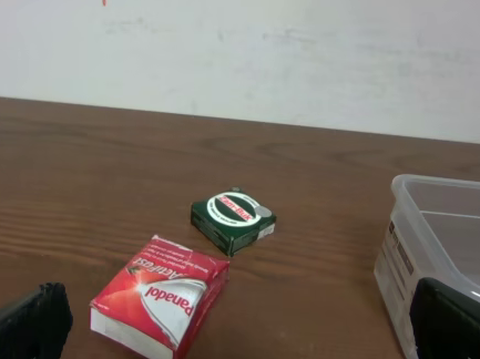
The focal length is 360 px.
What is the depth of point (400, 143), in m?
0.605
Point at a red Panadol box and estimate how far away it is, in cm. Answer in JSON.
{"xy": [161, 299], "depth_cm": 25.0}
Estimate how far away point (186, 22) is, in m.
0.543
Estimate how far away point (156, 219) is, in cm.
37.9
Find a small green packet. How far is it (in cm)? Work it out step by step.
Pixel: (232, 221)
Edges: (211, 241), (251, 197)
Apparent span = sqrt((251 - 211)^2 + (241 - 197)^2) = 59 px
Real span ≈ 6.2 cm
Depth = focal length * real span / apparent span = 360 * 6.2 / 59 = 37.8 cm
